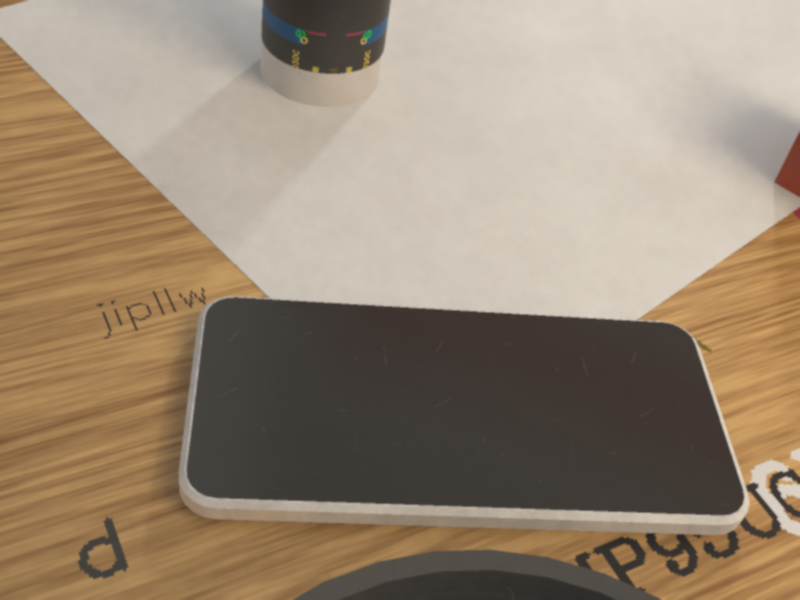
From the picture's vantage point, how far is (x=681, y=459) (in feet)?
0.93

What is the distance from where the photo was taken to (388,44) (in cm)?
42.9

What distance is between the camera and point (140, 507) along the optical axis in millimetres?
260

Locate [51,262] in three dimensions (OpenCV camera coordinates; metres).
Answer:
(-0.108, -0.012, 0.316)

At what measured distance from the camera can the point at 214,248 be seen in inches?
12.98

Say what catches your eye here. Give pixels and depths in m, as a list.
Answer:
- phone [454, 420]: 0.283 m

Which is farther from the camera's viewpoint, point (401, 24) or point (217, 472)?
point (401, 24)

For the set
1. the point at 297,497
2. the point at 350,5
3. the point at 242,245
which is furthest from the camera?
the point at 350,5

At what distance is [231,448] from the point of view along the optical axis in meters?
0.27

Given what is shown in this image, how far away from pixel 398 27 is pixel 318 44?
3.06 inches

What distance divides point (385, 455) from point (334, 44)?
0.557 ft

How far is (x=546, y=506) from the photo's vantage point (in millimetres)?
267

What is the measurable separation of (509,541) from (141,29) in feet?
0.86

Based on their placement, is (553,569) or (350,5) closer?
(553,569)

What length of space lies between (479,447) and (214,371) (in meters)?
0.08

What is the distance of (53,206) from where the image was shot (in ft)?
1.09

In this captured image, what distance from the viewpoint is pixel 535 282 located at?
338 mm

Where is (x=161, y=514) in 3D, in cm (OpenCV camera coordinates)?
(-6.1, 5.5, 25.9)
